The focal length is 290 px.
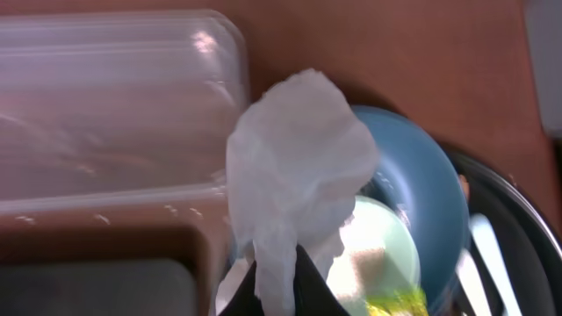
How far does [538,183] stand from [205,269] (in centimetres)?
36.5

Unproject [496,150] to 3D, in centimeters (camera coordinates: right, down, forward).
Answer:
(23.5, -1.0, 31.1)

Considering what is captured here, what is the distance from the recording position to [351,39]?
31.7 centimetres

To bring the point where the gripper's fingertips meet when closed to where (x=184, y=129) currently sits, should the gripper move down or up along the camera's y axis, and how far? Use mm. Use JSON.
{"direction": "up", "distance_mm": 65}

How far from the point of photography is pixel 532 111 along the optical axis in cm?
31.9

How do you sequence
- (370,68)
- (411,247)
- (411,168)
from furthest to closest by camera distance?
1. (370,68)
2. (411,168)
3. (411,247)

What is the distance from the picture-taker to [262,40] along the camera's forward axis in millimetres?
311

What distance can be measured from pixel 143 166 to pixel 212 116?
86 mm

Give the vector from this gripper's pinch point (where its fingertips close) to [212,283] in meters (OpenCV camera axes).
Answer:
(-0.069, 0.087, 0.183)

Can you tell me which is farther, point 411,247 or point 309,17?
point 309,17

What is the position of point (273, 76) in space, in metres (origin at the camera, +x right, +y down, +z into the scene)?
(-0.010, -0.089, 0.306)

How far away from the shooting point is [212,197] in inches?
11.39

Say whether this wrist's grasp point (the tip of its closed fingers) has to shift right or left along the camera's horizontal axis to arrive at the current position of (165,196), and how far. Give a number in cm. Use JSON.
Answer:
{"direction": "left", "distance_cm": 11.7}

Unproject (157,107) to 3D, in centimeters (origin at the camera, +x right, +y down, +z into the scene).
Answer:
(-13.0, -5.4, 29.5)

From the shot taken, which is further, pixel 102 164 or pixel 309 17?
pixel 309 17

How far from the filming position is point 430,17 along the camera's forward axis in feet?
1.068

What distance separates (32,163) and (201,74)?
7.51 inches

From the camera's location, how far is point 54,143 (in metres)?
0.285

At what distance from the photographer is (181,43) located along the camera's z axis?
0.997 ft

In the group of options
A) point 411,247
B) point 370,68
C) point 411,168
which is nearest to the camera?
point 411,247

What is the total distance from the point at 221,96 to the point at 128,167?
11.9 centimetres

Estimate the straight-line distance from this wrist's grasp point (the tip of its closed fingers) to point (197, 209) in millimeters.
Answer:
211

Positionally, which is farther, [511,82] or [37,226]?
[511,82]

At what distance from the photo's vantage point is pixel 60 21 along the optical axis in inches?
11.88

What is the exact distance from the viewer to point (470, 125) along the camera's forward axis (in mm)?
314

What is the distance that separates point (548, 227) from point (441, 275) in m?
0.135

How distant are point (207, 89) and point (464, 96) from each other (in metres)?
0.282
